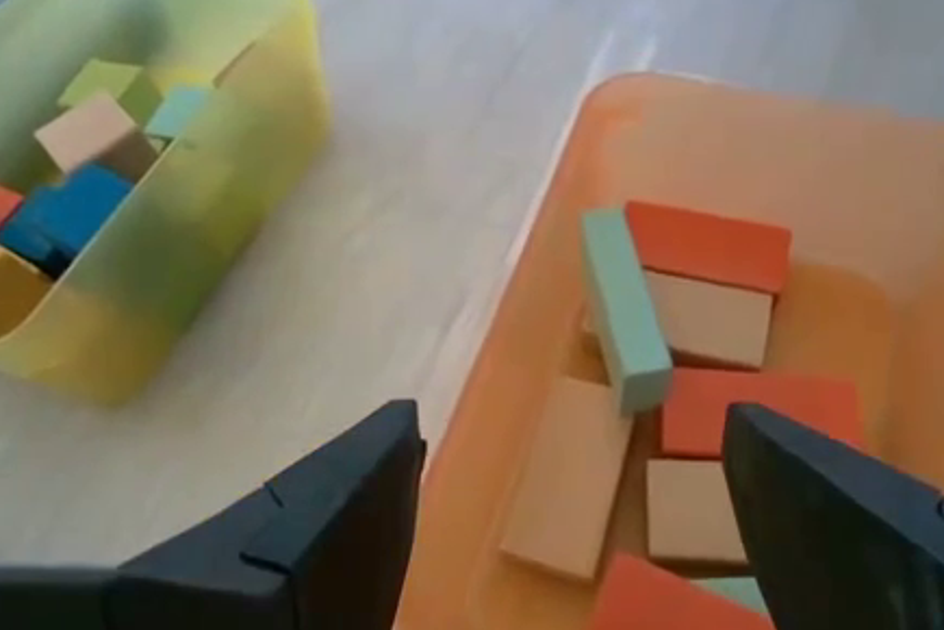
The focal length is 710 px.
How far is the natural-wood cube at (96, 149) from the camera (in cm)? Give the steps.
Physical span: about 3.1 cm
Edge pixels: (64, 171), (138, 122)
Span in the image = sqrt((138 - 64)^2 + (171 - 122)^2) = 89 px
Depth = focal length * physical span / span in the image = 710 * 3.1 / 89 = 24.7 cm
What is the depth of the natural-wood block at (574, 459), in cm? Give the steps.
Physical span: about 5.9 cm
Edge pixels: (545, 568), (595, 386)
Span in the image = sqrt((595 - 545)^2 + (568 - 386)^2) = 189 px
Depth = focal length * physical span / span in the image = 710 * 5.9 / 189 = 22.2 cm
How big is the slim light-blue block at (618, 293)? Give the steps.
Physical span: about 6.4 cm
Edge pixels: (596, 212), (650, 406)
Span in the image = sqrt((650 - 596)^2 + (406 - 212)^2) = 201 px
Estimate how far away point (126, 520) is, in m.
0.245
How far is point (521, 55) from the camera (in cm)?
33.7
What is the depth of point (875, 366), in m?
0.238
